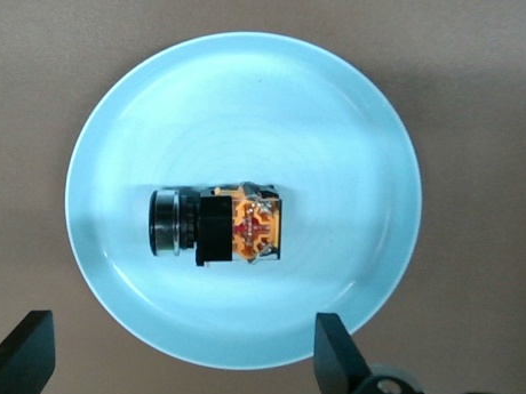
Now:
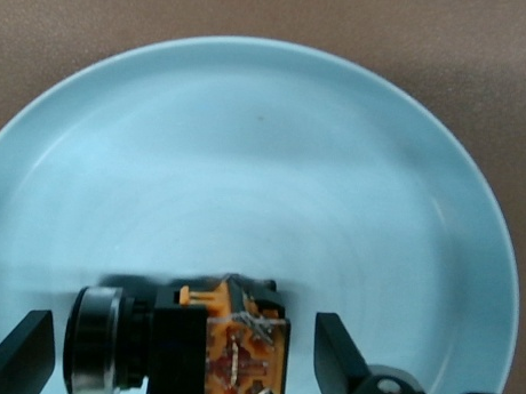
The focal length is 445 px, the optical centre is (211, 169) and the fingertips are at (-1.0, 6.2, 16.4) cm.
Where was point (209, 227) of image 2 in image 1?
[230, 151]
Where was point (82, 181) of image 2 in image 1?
[149, 126]
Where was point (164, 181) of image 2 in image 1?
[200, 123]
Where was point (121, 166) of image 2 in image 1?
[173, 116]
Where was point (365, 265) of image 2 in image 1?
[330, 172]
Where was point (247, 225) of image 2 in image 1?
[255, 149]
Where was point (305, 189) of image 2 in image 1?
[290, 125]
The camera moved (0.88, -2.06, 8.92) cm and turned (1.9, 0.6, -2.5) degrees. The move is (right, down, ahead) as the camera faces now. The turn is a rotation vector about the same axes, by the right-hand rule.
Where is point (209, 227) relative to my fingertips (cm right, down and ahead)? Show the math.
Same point in image 1: (230, 151)
Lens distortion: small
With the camera's turn undone = (230, 151) rotated by (-1.9, -0.6, 2.5) degrees = (226, 167)
Shift in y = 167 - 227 = -60 px
Pixels from centre = 167 - 169 = -2 px
Depth = (focal length * move down - pixels from centre * move ahead) / shift = (445 * (-2.06) - (-2) * 8.92) / (-60) = (-916.7 - (-17.84)) / (-60) = -898.86 / (-60) = 15.0 cm
Right of the camera = (x - centre x) * depth / focal length = (209 - 211) * 15.0 / 445 = -0.1 cm
Down from the camera = (y - centre y) * depth / focal length = (227 - 169) * 15.0 / 445 = 2.0 cm
Offset = (right, down, depth) - fingertips = (-0.1, 2.0, 15.0) - (-1.0, 6.2, 16.4) = (0.9, -4.2, -1.4) cm
Is that point where the fingertips would close? no
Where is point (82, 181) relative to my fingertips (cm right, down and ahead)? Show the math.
Same point in image 1: (149, 126)
Lens distortion: small
With the camera's turn undone = (149, 126) rotated by (-1.9, -0.6, 2.5) degrees = (146, 138)
Shift in x = 146 - 82 = 64 px
Pixels from centre = 146 - 211 = -65 px
Depth = (focal length * move right - pixels from centre * move ahead) / shift = (445 * 0.88 - (-65) * 8.92) / 64 = (391.6 - (-579.8)) / 64 = 971.4 / 64 = 15.2 cm
Right of the camera = (x - centre x) * depth / focal length = (82 - 211) * 15.2 / 445 = -4.4 cm
Down from the camera = (y - centre y) * depth / focal length = (181 - 169) * 15.2 / 445 = 0.4 cm
Offset = (right, down, depth) - fingertips = (-4.4, 0.4, 15.2) - (-1.0, 6.2, 16.4) = (-3.4, -5.8, -1.2) cm
Is that point where the fingertips would close? no
